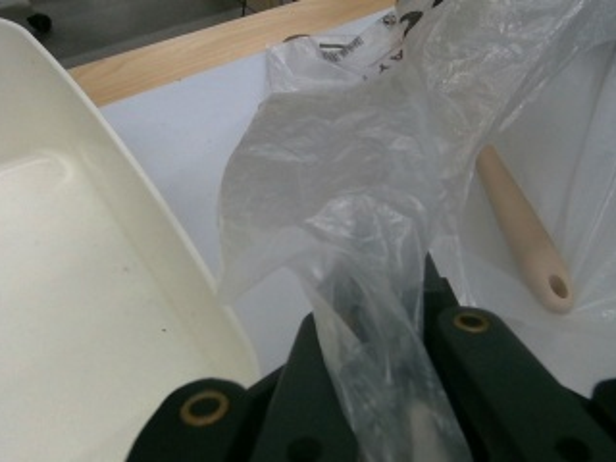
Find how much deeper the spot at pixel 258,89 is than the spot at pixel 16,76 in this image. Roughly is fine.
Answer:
Depth difference is 11 centimetres.
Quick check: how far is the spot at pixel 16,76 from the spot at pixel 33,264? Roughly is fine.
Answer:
The distance is about 11 centimetres.
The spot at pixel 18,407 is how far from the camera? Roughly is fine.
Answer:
The depth is 20 centimetres.
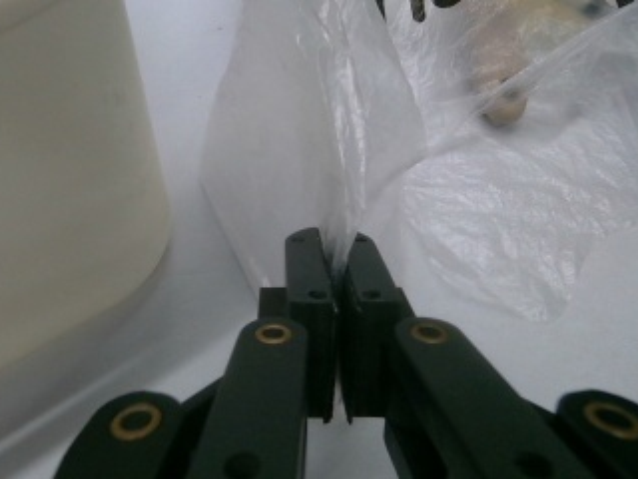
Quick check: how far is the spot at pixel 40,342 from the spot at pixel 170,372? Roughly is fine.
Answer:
The distance is about 4 centimetres.
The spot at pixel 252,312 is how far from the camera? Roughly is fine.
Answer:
The depth is 13 centimetres.
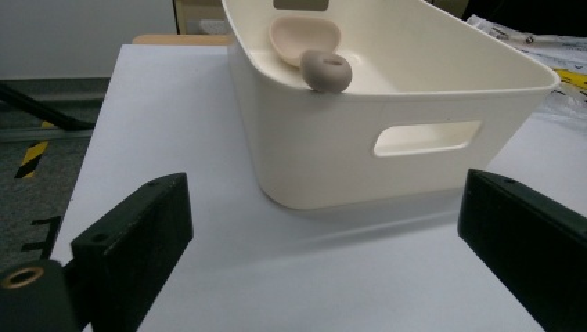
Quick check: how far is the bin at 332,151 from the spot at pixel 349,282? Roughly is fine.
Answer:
The distance is about 8 centimetres.
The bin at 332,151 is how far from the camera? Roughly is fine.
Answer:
The depth is 16 centimetres.
